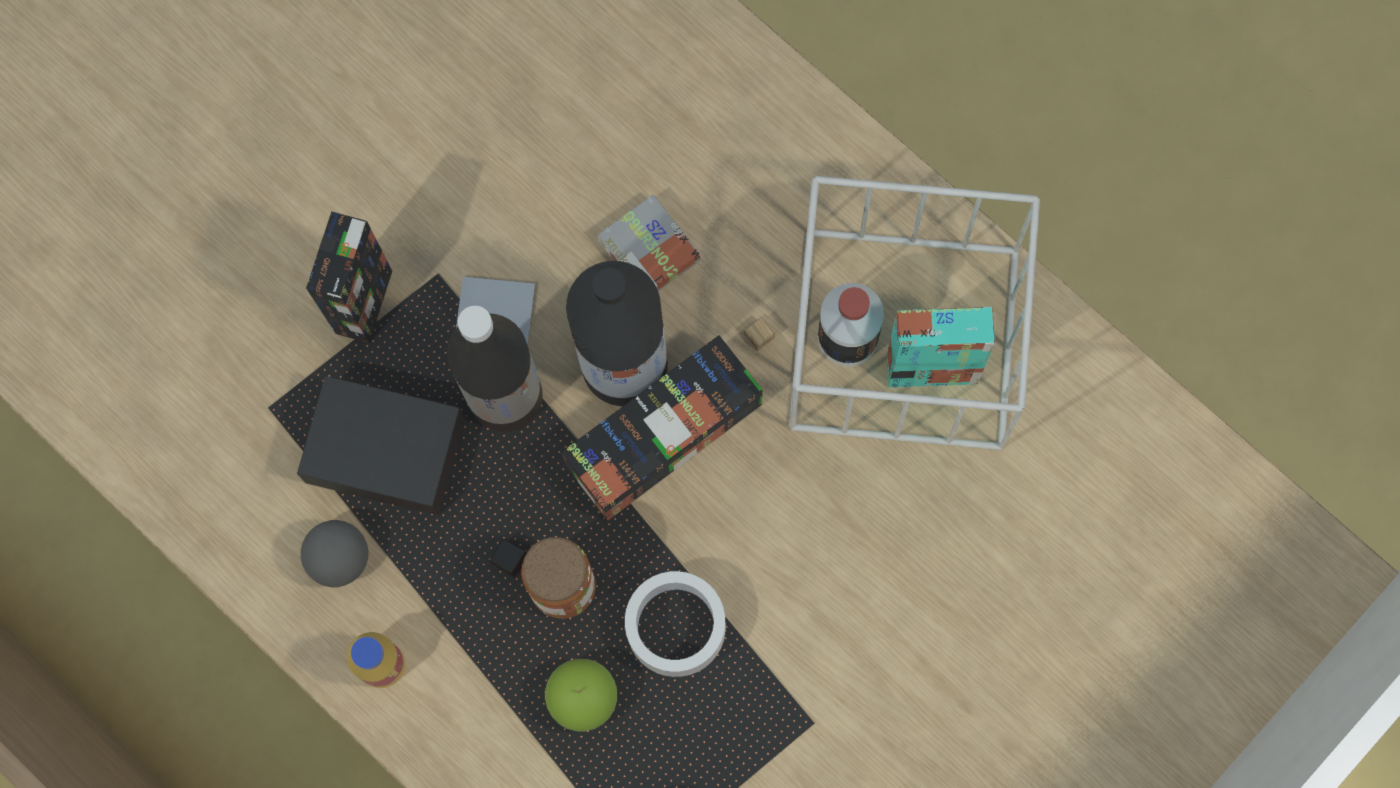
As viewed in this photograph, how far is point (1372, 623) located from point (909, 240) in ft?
1.963

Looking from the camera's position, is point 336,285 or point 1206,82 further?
point 1206,82

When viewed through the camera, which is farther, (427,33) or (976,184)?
(976,184)

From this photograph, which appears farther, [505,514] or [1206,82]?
[1206,82]

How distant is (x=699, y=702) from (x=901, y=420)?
1.125 ft

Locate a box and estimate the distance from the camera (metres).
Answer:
(663, 427), 2.417 metres

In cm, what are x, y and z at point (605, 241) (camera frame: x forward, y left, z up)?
(250.7, 9.6, 15.6)

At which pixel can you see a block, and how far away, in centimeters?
[759, 333], 248.8 centimeters

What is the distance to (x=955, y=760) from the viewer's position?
2413 mm

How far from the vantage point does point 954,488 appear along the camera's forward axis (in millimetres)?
2473

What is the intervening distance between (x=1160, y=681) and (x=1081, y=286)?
0.833 m

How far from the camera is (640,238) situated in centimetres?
250.7

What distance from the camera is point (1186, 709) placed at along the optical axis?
2421 mm

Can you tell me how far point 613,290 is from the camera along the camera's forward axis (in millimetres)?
2201

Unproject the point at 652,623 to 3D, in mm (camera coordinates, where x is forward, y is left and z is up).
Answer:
(2445, 47, -228)

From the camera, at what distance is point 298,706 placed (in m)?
3.041

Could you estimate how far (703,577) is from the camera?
2457mm

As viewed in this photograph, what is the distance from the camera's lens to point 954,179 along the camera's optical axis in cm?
317.8

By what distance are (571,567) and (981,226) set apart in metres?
0.568
